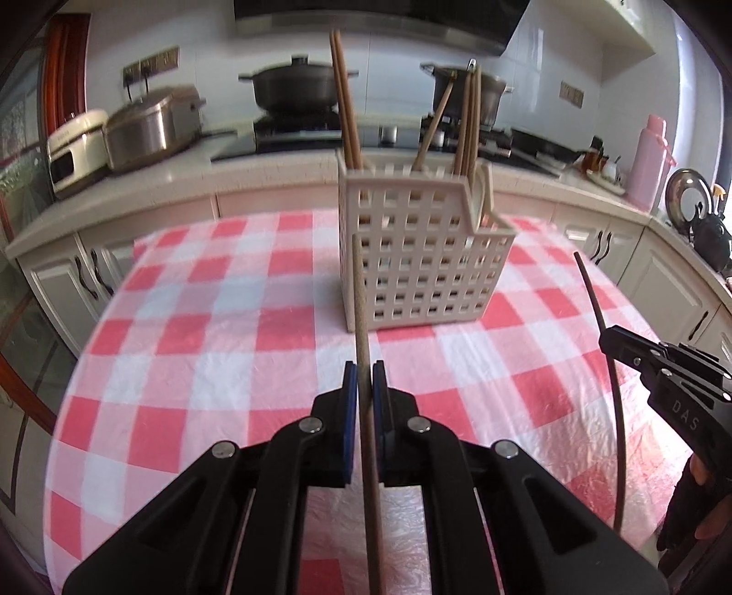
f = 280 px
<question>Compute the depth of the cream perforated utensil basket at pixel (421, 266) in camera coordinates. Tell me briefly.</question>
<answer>It's 22.3 centimeters away.</answer>
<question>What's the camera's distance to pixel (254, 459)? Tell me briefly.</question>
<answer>Around 6.4 centimeters.</answer>
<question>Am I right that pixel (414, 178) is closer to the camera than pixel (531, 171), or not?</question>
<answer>Yes.</answer>
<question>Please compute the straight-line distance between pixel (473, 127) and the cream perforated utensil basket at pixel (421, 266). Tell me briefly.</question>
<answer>About 14.7 centimeters.</answer>
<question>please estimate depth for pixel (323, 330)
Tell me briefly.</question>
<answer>It's roughly 26.5 centimeters from the lens.</answer>
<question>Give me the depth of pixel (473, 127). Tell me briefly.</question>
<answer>Pixel (473, 127) sits about 21.6 centimeters away.</answer>
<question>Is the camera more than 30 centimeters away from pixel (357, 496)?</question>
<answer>No.</answer>
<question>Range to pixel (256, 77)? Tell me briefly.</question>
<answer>46.4 centimeters or so.</answer>
